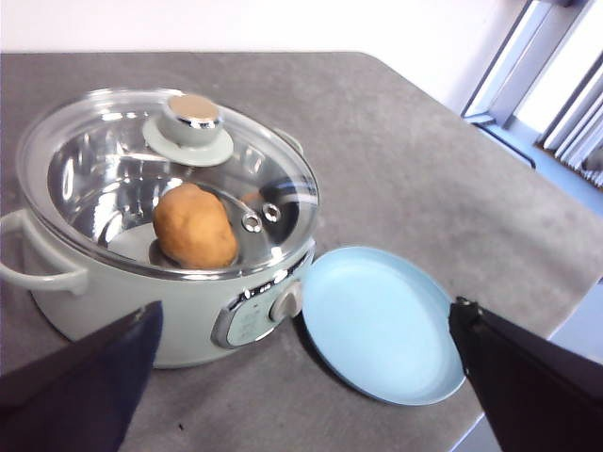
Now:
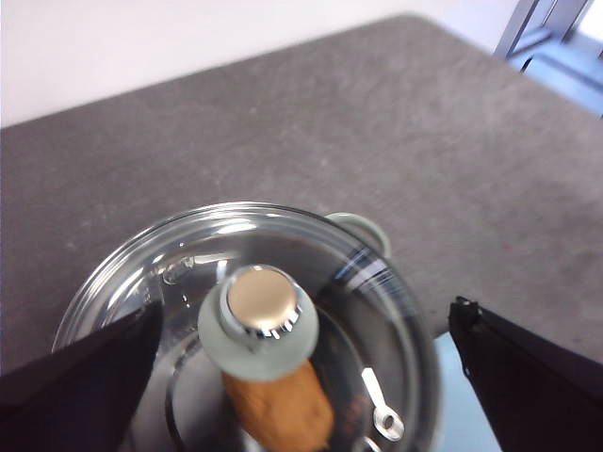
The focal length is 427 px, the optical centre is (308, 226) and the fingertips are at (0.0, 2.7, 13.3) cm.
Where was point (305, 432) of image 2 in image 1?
[212, 245]
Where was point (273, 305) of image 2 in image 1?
[201, 113]
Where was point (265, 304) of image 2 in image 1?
[195, 113]
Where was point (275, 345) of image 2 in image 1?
[197, 148]
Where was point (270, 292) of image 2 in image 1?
[200, 110]
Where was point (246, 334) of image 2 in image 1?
[178, 123]
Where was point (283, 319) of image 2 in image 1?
[206, 122]
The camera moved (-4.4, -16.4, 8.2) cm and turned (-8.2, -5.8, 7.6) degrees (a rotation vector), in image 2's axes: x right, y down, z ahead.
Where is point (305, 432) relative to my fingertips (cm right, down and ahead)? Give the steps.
Same point in image 1: (212, 245)
Lens distortion: small
Without the rotation = (212, 245) rotated by (8.2, 5.8, -7.6) degrees = (256, 194)
Parallax in y = 194 - 432 = -238 px
Pixels from centre = 194 - 226 = -32 px
Depth = (focal length * move down - pixels from centre * move ahead) / parallax = (427 * (-16.4) - (-32) * 8.2) / (-238) = (-7002.8 - (-262.4)) / (-238) = -6740.4 / (-238) = 28.3 cm
Right of the camera = (x - centre x) * depth / focal length = (305 - 308) * 28.3 / 427 = -0.2 cm
Down from the camera = (y - centre y) * depth / focal length = (432 - 226) * 28.3 / 427 = 13.7 cm
Offset = (right, down, depth) - fingertips = (-0.2, 13.7, 28.3) - (0.0, 2.7, 13.3) = (-0.2, 11.0, 15.0) cm
Between the fingers? no
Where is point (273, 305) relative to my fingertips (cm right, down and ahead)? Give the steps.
Same point in image 1: (201, 113)
Lens distortion: small
Without the rotation = (201, 113) rotated by (8.2, 5.8, -7.6) degrees = (224, 61)
Parallax in y = 61 - 305 = -244 px
Pixels from centre = 61 - 226 = -165 px
Depth = (focal length * move down - pixels from centre * move ahead) / parallax = (427 * (-16.4) - (-165) * 8.2) / (-244) = (-7002.8 - (-1353)) / (-244) = -5649.8 / (-244) = 23.2 cm
Right of the camera = (x - centre x) * depth / focal length = (273 - 308) * 23.2 / 427 = -1.9 cm
Down from the camera = (y - centre y) * depth / focal length = (305 - 226) * 23.2 / 427 = 4.3 cm
Offset = (right, down, depth) - fingertips = (-1.9, 4.3, 23.2) - (0.0, 2.7, 13.3) = (-1.9, 1.6, 9.9) cm
Between the fingers? no
